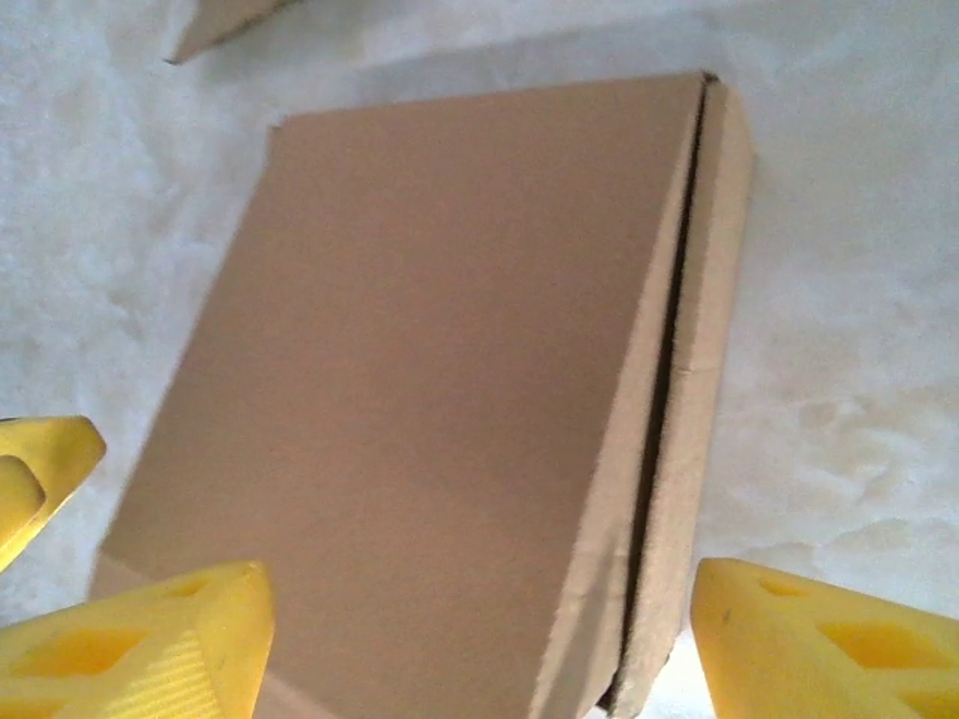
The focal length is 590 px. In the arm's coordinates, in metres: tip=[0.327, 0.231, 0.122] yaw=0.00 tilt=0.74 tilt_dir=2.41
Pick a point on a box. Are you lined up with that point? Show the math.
Box: at (438, 408)
Going straight down, the gripper lands at: (558, 547)
Error right in the picture ≈ -0.034 m
Error up in the picture ≈ 0.026 m
Picture right, in the arm's axes = (cos(yaw), sin(yaw)) = (cos(0.00), sin(0.00)) = (1.000, 0.000)
Picture up, in the arm's axes = (-sin(yaw), cos(yaw)) = (0.000, 1.000)
Move = error right * picture right + error up * picture up = -0.034 * (1.000, 0.000) + 0.026 * (0.000, 1.000) = (-0.034, 0.026) m
New position = tip + move = (0.327, 0.231) + (-0.034, 0.026) = (0.293, 0.257) m
Length of the move = sqrt((-0.034)^2 + 0.026^2) = 0.043 m
Lined up (within 0.02 m)? 0.043 >= 0.02, so no
